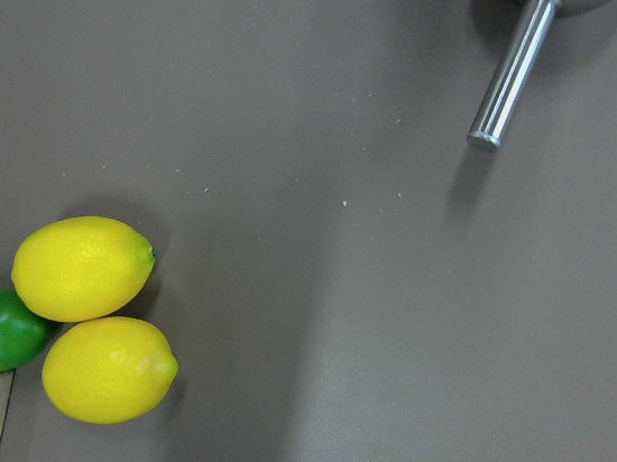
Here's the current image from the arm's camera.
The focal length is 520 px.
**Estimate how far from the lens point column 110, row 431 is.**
14.7in

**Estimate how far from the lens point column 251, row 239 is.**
14.2in

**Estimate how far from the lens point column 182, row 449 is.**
14.4in

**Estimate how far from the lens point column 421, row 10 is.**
13.7in

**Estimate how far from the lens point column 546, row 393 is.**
13.4in

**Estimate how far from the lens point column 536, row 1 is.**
11.7in

